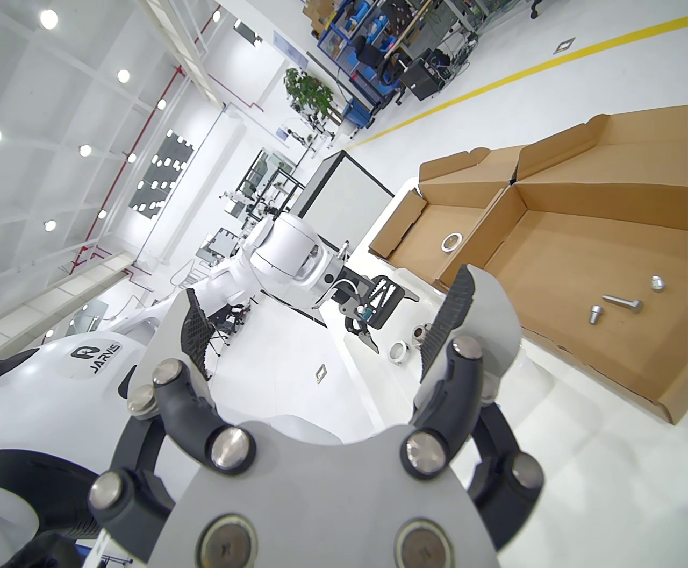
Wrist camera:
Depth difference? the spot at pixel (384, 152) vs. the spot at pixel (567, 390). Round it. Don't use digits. Three hundred sixty centimetres
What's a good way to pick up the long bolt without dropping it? Grip it firmly across the shank.
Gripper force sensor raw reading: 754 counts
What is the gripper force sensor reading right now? 754 counts
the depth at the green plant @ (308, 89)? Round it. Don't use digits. Four hundred eighty-six centimetres
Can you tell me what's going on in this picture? A gripper's view of a bright, tilted workshop shows a white robot arm beside a table with open cardboard boxes holding a few metal parts.
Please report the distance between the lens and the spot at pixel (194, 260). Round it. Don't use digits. Five hundred seventy-four centimetres
